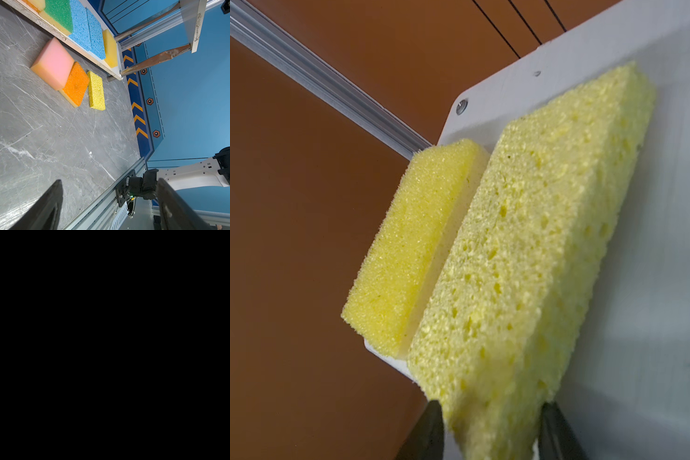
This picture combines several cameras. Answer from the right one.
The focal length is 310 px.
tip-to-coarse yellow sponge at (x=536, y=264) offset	right by 1.6 centimetres, up by 3.4 centimetres, forward by 2.4 centimetres
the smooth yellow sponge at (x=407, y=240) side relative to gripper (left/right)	left
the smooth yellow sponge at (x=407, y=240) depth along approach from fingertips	9.9 centimetres
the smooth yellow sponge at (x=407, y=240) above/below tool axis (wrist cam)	up by 0.3 centimetres
